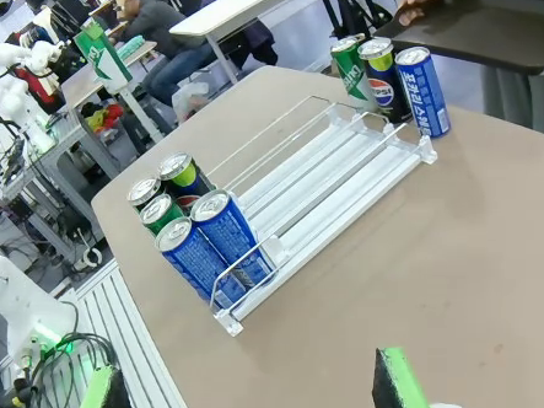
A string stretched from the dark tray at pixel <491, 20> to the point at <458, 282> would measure 526 mm.
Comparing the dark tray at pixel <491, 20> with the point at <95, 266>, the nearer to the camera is the dark tray at pixel <491, 20>.
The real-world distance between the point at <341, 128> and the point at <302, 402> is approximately 483 mm.
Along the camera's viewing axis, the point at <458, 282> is 451 mm out.
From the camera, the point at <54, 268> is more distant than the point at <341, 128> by 2037 mm.
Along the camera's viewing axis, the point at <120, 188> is 1040 mm out.
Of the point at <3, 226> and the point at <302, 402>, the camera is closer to the point at <302, 402>.
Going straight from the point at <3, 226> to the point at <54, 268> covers 609 mm.
